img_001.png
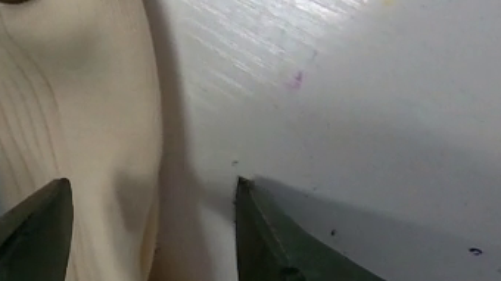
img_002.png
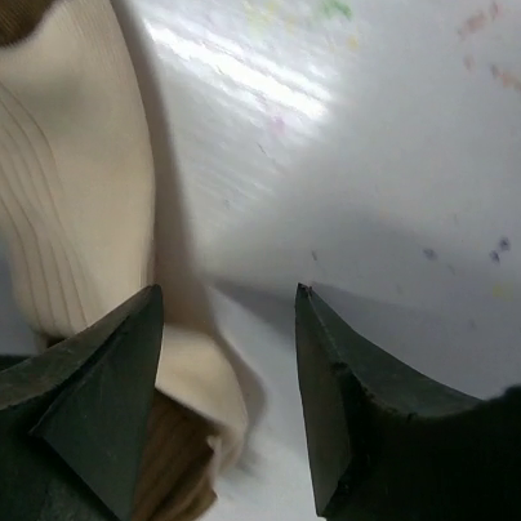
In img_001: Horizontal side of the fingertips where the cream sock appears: left
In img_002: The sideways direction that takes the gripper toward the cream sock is left.
